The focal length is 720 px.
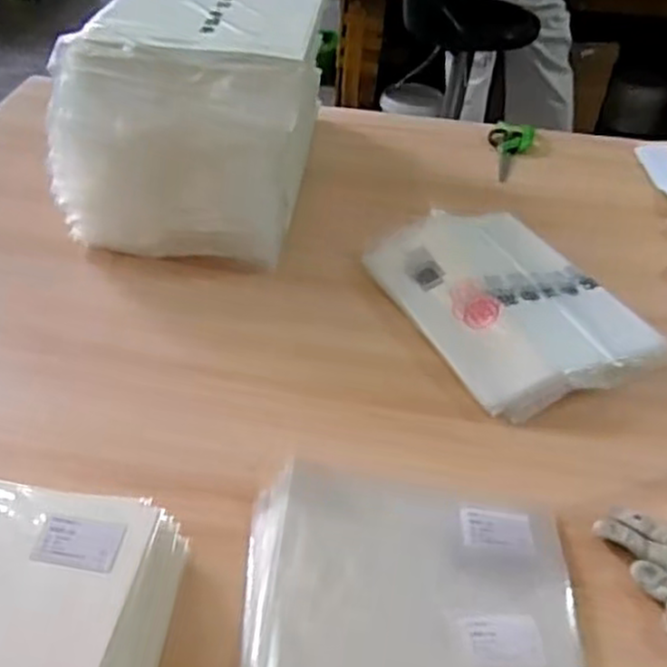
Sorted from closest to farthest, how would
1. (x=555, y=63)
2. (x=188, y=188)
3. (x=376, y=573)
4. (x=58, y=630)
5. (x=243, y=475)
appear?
(x=58, y=630) < (x=376, y=573) < (x=243, y=475) < (x=188, y=188) < (x=555, y=63)

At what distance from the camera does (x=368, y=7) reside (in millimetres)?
2574

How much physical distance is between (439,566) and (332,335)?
1.077 ft

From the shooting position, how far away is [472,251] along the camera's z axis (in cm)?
91.7

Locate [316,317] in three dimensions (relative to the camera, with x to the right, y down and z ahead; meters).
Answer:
(-0.021, -0.019, 0.861)

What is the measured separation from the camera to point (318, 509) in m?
0.616

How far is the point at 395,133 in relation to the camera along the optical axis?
1.201 m

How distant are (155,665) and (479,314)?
19.75 inches

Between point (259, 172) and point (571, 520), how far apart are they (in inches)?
20.23

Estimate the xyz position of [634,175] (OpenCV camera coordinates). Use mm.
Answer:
(466, -245, 1157)

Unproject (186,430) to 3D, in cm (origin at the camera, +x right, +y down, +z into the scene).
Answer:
(-15.3, 10.1, 74.1)

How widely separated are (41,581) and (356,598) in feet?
0.780

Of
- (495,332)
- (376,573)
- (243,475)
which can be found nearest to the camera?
(376,573)

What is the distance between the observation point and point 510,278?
87.3 centimetres

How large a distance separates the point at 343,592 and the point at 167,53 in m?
0.593

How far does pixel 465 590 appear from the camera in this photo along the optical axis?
0.580 metres

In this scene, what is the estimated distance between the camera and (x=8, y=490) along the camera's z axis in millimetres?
531

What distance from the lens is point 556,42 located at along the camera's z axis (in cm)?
232.7

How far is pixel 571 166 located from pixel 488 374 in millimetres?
554

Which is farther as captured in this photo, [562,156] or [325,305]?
[562,156]

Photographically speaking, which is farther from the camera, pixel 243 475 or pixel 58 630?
pixel 243 475

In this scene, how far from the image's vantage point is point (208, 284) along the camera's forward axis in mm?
888
